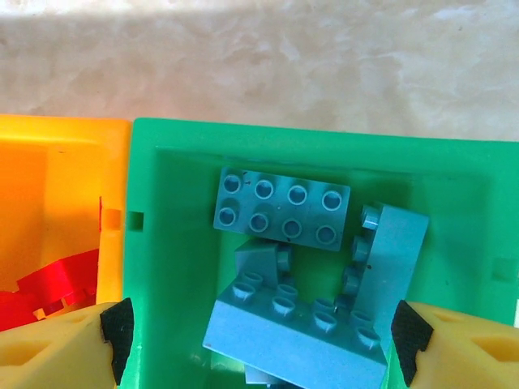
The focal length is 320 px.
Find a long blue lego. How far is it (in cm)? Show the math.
Location: (305, 344)
Opposite edges: (214, 304), (384, 372)
Apparent span = sqrt((384 - 214)^2 + (372 - 304)^2) = 183 px
True span: about 6.2 cm
Depth = focal length * true span / apparent span = 320 * 6.2 / 183 = 10.8 cm
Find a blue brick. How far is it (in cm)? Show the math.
Location: (281, 208)
Opposite edges: (217, 198), (345, 219)
Apparent span = sqrt((345 - 217)^2 + (219 - 198)^2) = 130 px
True span: about 6.2 cm
Depth = focal length * true span / apparent span = 320 * 6.2 / 130 = 15.3 cm
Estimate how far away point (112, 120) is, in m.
0.110
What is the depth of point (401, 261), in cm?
13.3
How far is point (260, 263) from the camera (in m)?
0.144
